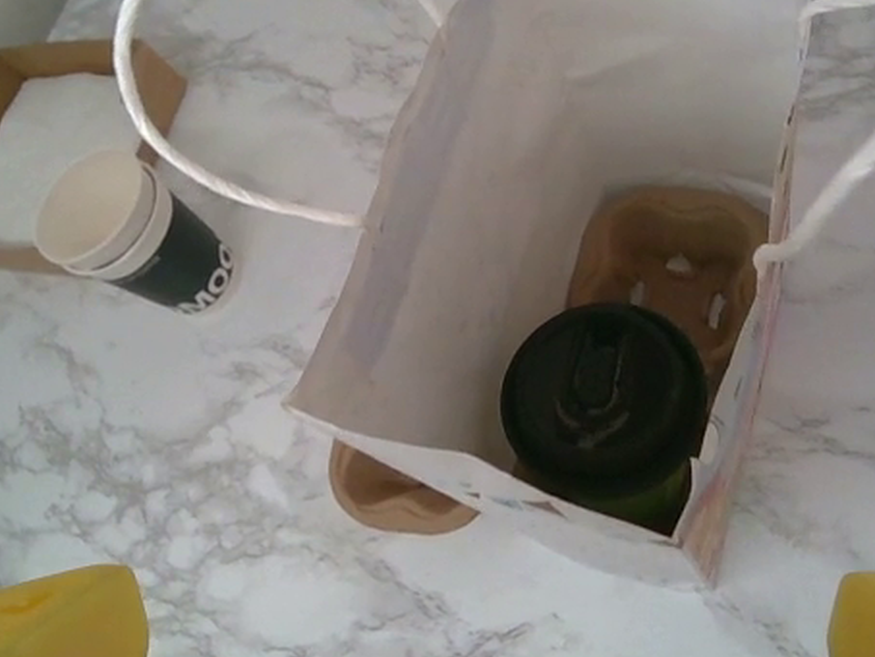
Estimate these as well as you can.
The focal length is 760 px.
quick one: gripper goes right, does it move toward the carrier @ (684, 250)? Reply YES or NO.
YES
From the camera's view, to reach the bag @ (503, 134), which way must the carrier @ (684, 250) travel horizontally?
Left
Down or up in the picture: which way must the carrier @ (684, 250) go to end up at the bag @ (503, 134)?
Up
